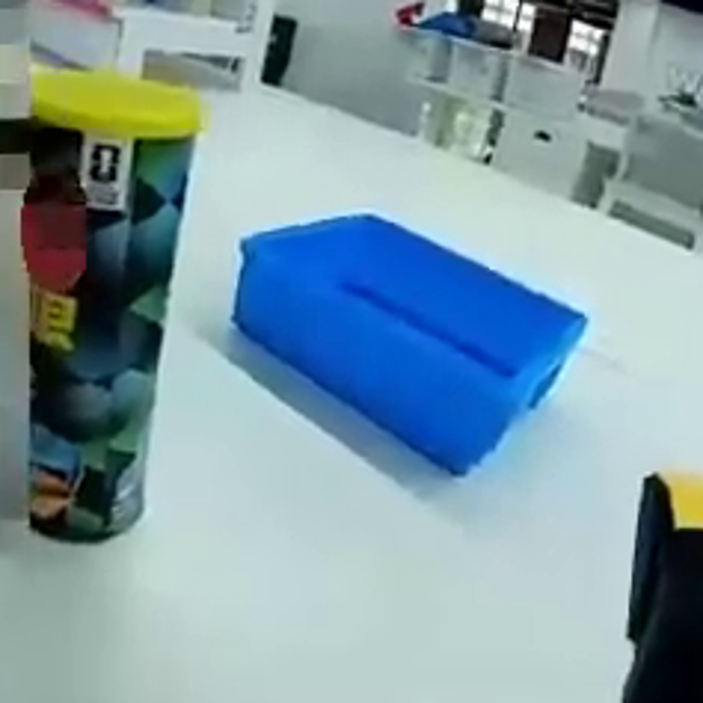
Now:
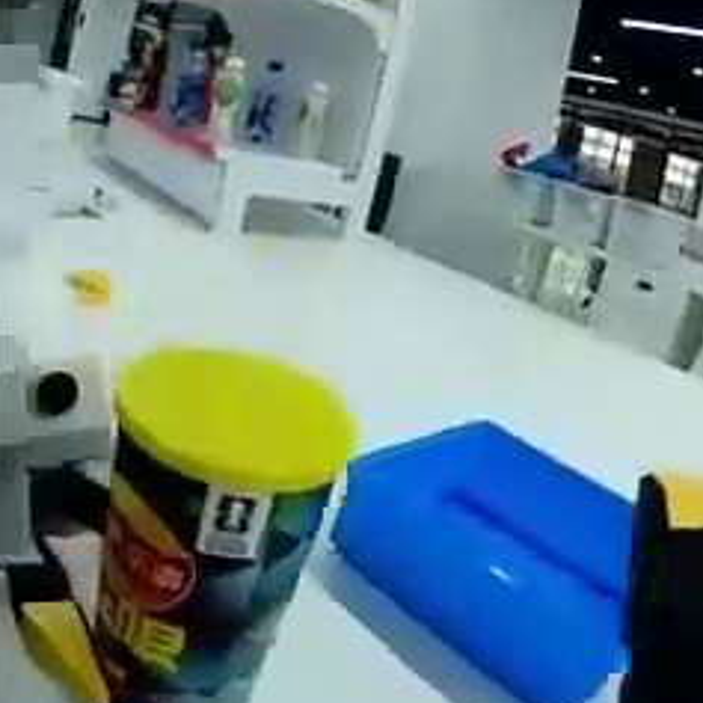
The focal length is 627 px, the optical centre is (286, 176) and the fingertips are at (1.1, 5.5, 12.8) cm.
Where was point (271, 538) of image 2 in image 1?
[137, 189]
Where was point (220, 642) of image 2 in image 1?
[111, 318]
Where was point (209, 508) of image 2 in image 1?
[84, 159]
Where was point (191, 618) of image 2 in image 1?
[81, 288]
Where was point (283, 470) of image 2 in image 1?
[141, 116]
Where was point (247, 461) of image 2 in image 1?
[120, 115]
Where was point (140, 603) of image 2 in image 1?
[42, 285]
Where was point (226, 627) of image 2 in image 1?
[112, 298]
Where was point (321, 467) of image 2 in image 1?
[176, 120]
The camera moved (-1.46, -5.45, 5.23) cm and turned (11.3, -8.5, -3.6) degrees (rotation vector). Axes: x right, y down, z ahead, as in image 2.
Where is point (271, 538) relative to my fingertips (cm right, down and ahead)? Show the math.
Same point in image 1: (137, 189)
Lens distortion: too large to triangulate
Estimated depth ≈ 14.5 cm
Right of the camera ≈ -0.4 cm
Down from the camera ≈ 9.5 cm
From the fingertips = (right, down, depth) - fingertips = (-0.4, 9.5, 14.5) - (1.1, 5.5, 12.8) = (-1.5, 4.0, 1.7) cm
Between the fingers? no
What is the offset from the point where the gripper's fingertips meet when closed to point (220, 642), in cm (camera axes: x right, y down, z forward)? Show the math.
Same point in image 1: (111, 318)
Lens distortion: too large to triangulate
Estimated depth ≈ 14.9 cm
Right of the camera ≈ -2.0 cm
Down from the camera ≈ 14.0 cm
From the fingertips = (right, down, depth) - fingertips = (-2.0, 14.0, 14.9) - (1.1, 5.5, 12.8) = (-3.1, 8.5, 2.1) cm
Between the fingers? no
